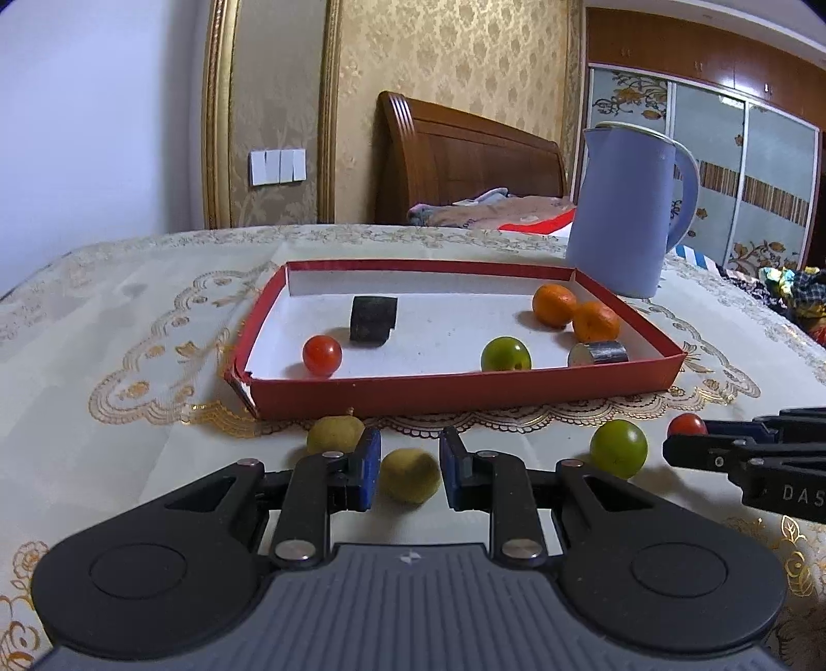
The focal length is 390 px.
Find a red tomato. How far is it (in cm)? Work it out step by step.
Location: (322, 352)
Endpoints: (302, 353), (341, 358)
Size in pixels = √((341 − 302)² + (358 − 353)²) = 39 px
Actual size ≈ 2.6 cm
Depth = focal length × actual size / size in pixels = 390 × 2.6 / 39 = 26.0 cm
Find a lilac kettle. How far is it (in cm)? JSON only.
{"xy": [623, 232], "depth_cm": 43.4}
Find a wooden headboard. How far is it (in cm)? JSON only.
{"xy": [445, 155], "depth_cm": 135.4}
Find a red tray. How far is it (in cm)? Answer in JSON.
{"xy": [454, 306], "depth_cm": 36.5}
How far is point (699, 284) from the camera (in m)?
0.568
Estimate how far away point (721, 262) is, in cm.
255.9
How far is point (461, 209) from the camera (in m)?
1.267
